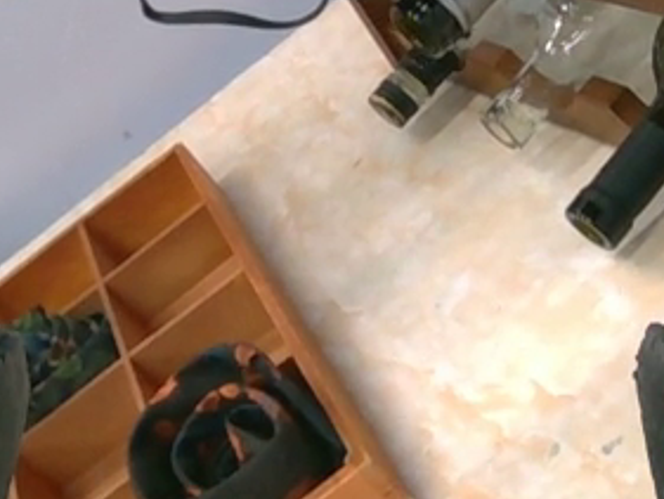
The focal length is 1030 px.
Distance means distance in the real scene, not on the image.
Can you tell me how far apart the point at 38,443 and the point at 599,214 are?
33.0cm

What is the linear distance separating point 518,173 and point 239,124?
277mm

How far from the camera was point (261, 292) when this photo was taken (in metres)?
0.546

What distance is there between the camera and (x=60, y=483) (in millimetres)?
587

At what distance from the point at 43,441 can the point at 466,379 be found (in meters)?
0.243

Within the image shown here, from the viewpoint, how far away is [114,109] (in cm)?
86.6

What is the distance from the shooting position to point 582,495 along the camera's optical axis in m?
0.425

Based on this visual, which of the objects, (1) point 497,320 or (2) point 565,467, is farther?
(1) point 497,320

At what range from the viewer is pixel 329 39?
0.799 meters

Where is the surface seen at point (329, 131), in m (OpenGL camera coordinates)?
(-0.001, 0.083, -0.713)

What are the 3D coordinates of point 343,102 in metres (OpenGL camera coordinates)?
(0.009, 0.104, -0.725)

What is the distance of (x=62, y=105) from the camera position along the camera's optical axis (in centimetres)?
84.7

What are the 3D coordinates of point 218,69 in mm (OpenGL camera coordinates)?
(-97, 155, -879)

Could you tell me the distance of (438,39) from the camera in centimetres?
39.8

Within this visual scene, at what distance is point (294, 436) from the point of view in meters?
0.443

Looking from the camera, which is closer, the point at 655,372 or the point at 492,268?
the point at 655,372

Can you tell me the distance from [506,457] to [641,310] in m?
0.092

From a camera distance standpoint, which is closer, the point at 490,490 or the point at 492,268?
the point at 490,490

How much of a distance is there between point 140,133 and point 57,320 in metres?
0.307

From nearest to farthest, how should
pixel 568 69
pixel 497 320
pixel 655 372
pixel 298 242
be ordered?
pixel 655 372 → pixel 497 320 → pixel 568 69 → pixel 298 242

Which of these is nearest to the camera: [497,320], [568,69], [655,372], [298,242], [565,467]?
[655,372]

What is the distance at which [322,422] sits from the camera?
0.455m

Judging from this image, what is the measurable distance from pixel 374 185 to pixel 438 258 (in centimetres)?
9.6
